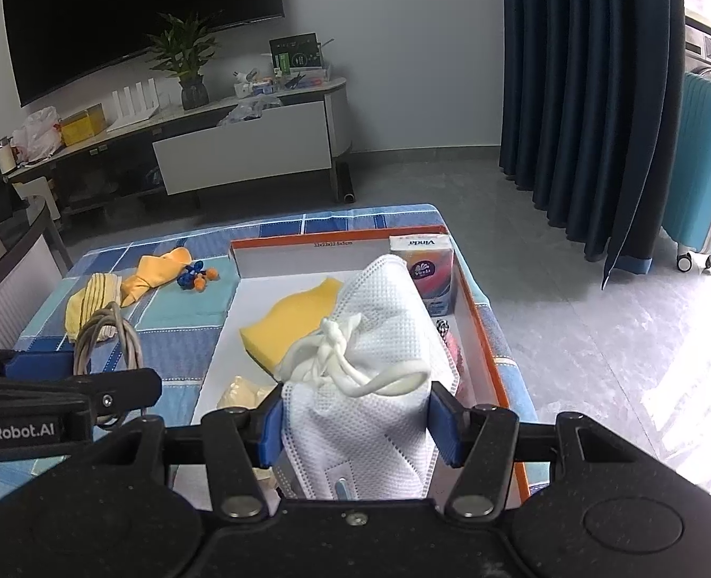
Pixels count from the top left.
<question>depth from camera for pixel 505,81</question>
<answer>approximately 138.9 centimeters</answer>
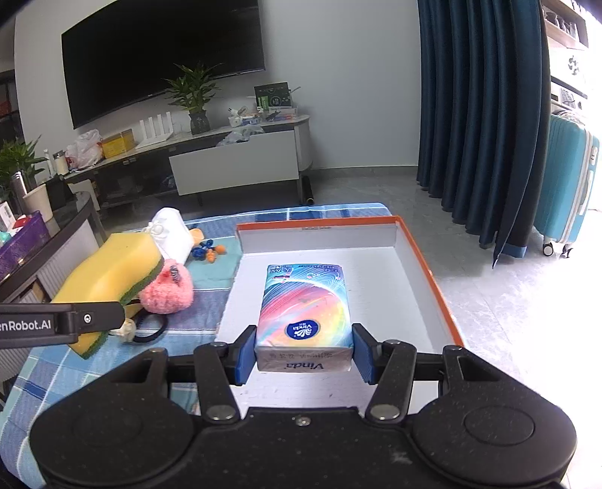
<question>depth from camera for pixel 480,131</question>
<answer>approximately 90.2 centimeters</answer>
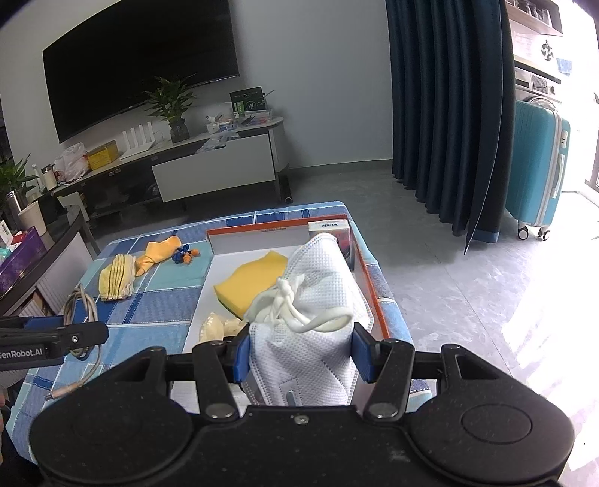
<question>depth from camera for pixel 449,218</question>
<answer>approximately 115.4 centimeters</answer>
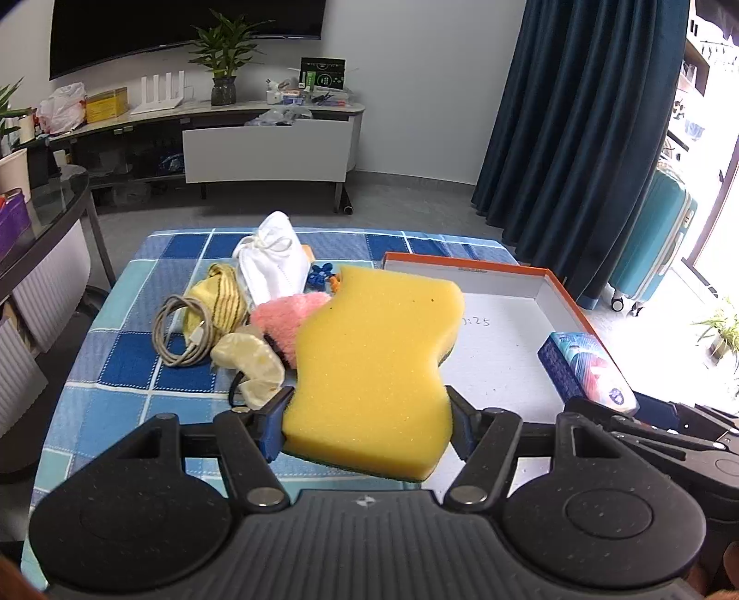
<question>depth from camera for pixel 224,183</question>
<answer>approximately 149.9 centimeters</answer>
